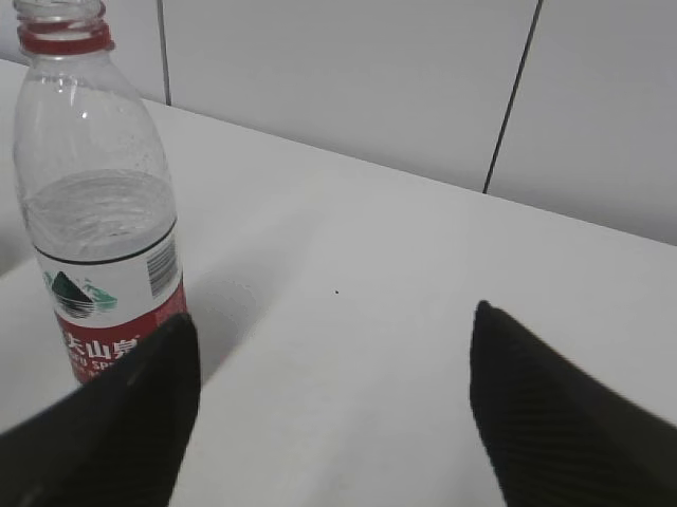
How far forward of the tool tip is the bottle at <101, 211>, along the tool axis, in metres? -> 0.106 metres.
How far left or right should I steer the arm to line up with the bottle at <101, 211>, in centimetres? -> Left by 9.6 centimetres.
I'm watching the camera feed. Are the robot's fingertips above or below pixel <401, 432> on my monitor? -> Above.
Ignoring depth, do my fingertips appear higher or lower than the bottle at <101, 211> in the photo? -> Lower.
